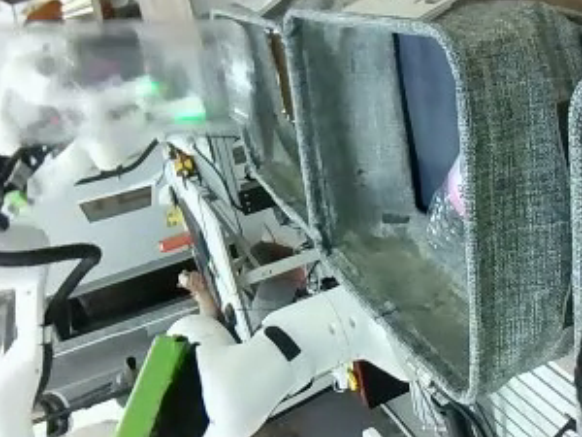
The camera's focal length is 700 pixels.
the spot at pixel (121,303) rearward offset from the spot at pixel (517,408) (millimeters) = 4762
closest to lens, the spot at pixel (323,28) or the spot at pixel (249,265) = spot at pixel (323,28)
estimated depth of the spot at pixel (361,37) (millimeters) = 567
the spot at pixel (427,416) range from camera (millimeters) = 1181
